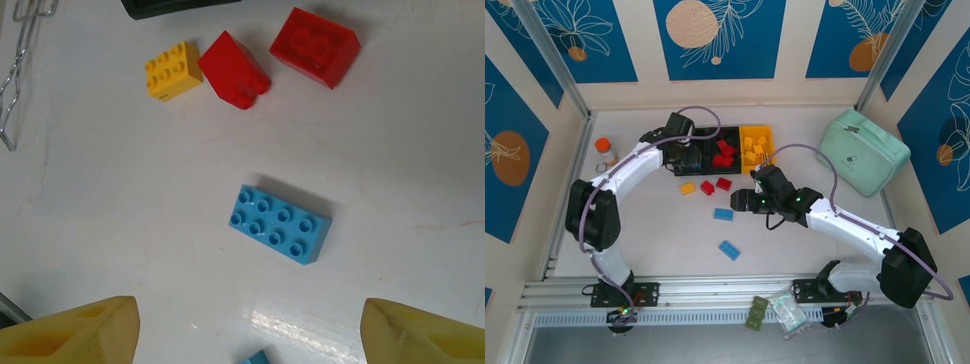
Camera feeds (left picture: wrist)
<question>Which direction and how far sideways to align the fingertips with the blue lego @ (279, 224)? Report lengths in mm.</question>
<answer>right by 20 millimetres</answer>
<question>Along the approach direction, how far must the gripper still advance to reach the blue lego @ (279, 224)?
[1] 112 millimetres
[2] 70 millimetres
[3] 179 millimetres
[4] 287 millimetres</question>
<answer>1</answer>
